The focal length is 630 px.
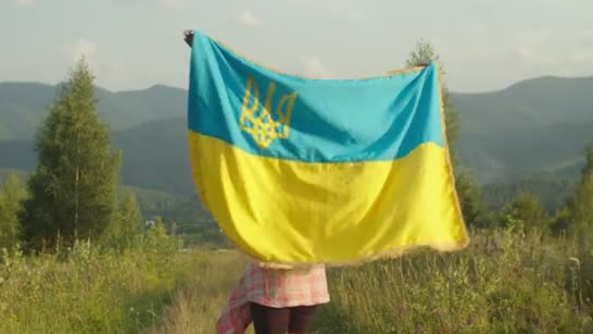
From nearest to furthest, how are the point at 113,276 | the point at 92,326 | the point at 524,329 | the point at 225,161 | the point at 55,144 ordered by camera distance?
the point at 225,161 < the point at 524,329 < the point at 92,326 < the point at 113,276 < the point at 55,144

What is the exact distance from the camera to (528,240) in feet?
28.8

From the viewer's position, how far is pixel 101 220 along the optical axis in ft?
94.0

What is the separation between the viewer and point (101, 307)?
27.1 ft

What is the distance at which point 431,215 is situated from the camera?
4007 millimetres

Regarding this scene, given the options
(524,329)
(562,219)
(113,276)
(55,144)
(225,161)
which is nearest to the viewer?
(225,161)

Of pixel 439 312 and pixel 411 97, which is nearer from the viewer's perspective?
pixel 411 97

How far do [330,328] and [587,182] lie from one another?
106ft

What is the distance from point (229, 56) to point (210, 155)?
64cm

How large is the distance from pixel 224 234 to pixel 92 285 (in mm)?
5710

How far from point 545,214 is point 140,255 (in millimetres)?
32349

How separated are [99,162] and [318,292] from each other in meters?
26.3

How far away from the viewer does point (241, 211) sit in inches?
149

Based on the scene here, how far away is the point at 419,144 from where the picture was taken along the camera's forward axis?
4.10 m

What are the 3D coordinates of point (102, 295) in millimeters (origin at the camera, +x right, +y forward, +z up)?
(-2681, 8798, -1772)

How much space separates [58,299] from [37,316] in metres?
1.04

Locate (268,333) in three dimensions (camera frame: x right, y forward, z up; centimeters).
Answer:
(-17, 392, -102)

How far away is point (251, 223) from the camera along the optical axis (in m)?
3.80

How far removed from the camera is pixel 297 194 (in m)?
3.95

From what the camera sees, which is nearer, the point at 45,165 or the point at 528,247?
the point at 528,247

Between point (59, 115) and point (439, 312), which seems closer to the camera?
point (439, 312)

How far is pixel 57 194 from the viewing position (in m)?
28.0

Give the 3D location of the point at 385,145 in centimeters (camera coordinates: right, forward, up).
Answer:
(56, 404, 14)
